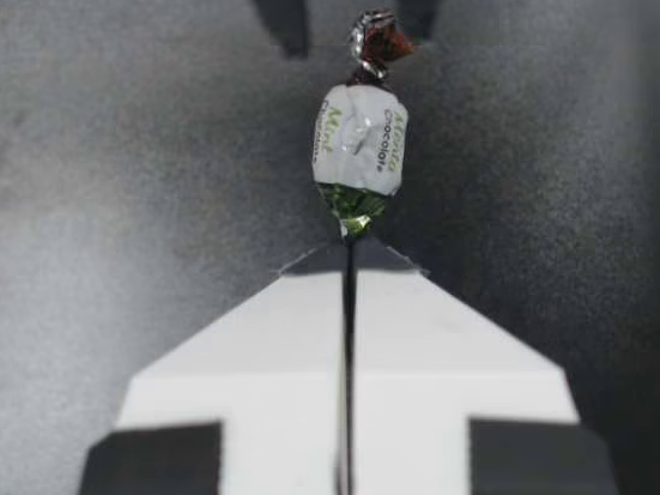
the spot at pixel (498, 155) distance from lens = 15 in
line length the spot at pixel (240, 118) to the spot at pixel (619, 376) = 9 in
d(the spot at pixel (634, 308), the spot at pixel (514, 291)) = 2 in
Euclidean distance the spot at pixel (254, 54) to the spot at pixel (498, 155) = 5 in
